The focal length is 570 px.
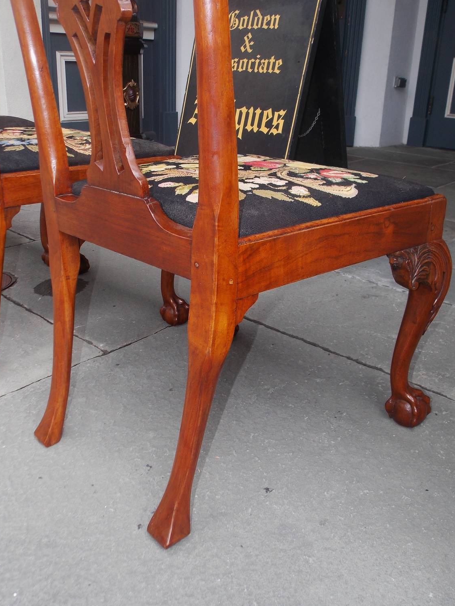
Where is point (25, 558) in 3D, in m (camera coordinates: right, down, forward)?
(-0.30, 0.38, 0.87)

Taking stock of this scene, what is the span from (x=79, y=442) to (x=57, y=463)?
73 millimetres

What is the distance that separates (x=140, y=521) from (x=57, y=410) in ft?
0.98

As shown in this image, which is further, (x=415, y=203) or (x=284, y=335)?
(x=284, y=335)

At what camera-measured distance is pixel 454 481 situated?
3.49 ft

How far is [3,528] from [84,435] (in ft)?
0.86

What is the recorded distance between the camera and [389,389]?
1372 millimetres

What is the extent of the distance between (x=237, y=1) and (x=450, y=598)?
7.01ft

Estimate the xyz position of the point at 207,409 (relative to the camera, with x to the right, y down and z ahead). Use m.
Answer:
(-0.03, 0.16, 0.85)

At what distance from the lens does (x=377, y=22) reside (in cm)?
480

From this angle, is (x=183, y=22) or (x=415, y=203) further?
(x=183, y=22)

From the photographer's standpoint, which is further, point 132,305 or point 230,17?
point 230,17

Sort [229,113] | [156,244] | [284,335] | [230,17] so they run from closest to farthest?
[229,113] → [156,244] → [284,335] → [230,17]

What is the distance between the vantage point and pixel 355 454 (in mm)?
1130

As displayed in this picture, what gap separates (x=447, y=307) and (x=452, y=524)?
40.8 inches

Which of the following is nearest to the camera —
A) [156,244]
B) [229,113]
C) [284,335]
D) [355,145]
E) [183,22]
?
[229,113]

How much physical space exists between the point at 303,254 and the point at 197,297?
197mm

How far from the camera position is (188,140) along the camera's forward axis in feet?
7.45

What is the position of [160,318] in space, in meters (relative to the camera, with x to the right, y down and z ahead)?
(-0.20, 0.05, 1.71)

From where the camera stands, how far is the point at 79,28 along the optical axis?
85 cm

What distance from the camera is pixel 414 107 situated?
5.31 m

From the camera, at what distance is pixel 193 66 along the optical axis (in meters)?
2.23

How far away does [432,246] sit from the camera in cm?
111
